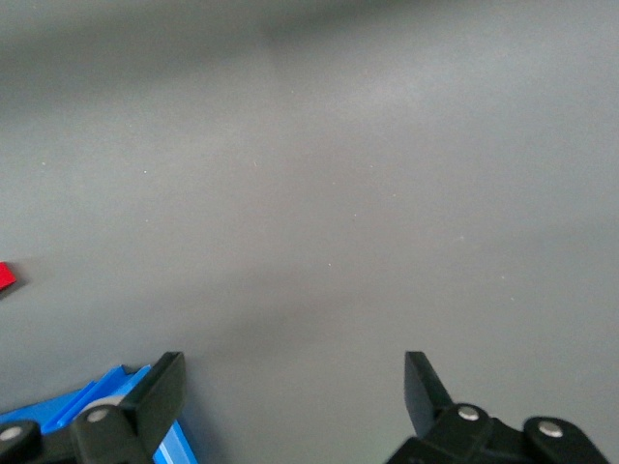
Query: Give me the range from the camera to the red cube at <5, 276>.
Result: roughly 56.0 cm
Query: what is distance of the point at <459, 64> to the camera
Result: roughly 48.2 cm
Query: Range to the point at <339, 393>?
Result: roughly 58.7 cm
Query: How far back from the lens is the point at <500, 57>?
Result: roughly 47.9 cm
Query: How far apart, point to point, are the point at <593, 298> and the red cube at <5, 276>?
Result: roughly 87.4 cm
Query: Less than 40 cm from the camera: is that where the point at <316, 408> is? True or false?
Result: false
